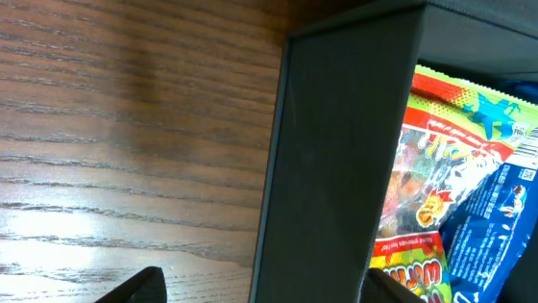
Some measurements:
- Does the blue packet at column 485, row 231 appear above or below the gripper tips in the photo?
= above
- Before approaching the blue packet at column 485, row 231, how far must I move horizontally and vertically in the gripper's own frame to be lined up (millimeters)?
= 144 to the right, then 48 down
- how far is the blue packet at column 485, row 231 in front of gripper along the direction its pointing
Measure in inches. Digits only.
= 3.6
